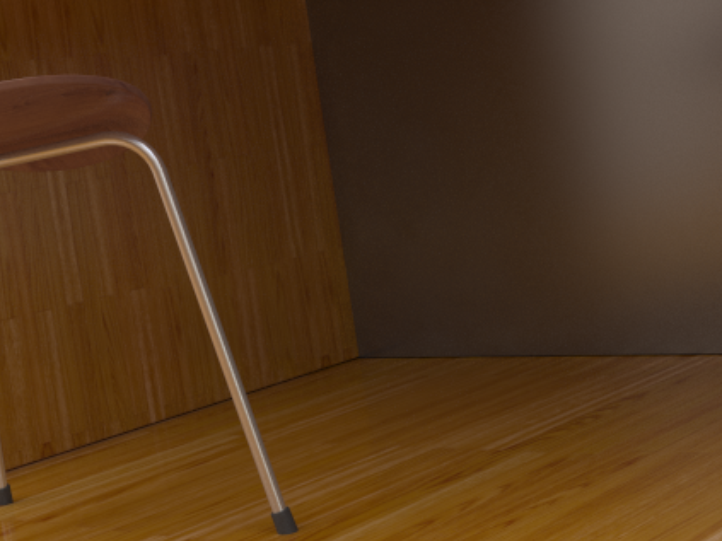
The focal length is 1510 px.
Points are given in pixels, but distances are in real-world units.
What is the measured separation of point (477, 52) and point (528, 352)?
1.29 ft

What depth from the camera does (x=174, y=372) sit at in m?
1.91

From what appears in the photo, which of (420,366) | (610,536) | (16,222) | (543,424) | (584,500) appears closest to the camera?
(610,536)

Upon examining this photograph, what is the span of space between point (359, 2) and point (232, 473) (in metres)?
0.78

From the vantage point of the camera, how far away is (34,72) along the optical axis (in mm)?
1766

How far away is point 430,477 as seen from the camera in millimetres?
1403

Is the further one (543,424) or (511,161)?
(511,161)

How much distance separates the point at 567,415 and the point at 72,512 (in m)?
0.51

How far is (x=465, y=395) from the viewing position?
178 cm

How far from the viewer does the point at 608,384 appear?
171 centimetres

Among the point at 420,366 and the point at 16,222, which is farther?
the point at 420,366

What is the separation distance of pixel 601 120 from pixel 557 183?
0.34 feet

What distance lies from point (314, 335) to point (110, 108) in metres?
0.91

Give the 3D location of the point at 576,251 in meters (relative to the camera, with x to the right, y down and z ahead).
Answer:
(0.27, -0.02, 1.90)

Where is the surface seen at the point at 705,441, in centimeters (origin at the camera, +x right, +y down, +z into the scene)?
(31, 15, 139)

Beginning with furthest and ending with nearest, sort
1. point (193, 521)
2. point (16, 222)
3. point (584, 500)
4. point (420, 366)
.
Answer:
point (420, 366) → point (16, 222) → point (193, 521) → point (584, 500)

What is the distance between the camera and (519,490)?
131 centimetres

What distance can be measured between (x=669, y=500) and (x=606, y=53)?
0.75 m

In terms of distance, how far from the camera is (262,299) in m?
2.03

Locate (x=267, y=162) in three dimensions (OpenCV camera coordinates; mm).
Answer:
(-128, -146, 2048)

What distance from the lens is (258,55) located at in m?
2.04

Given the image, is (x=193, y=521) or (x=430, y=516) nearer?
(x=430, y=516)

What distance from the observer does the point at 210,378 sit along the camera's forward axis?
6.41ft
